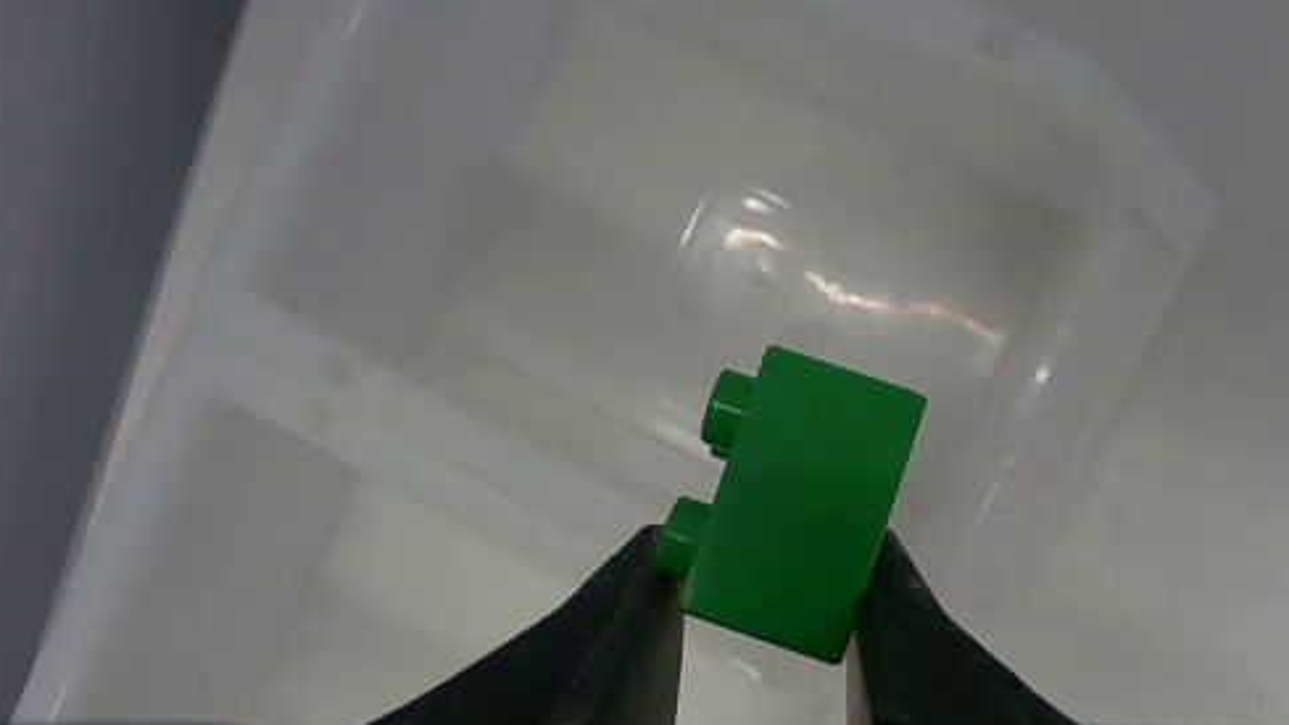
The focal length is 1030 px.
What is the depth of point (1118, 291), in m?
0.222
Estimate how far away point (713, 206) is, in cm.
26.8
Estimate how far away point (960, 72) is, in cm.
19.9
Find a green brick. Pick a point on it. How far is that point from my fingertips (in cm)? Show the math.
Where the fingertips would meet: at (755, 553), depth ≈ 14.9 cm
Green brick: at (805, 499), depth ≈ 12.1 cm
Forward = object depth - fingertip depth = 12.1 - 14.9 = -2.8 cm
Right of the fingertips ≈ 0.7 cm
Down from the fingertips ≈ -0.9 cm
Straight-line distance = √(forward² + right² + down²) = √((-2.8)² + 0.7² + (-0.9)²) = 3.0 cm
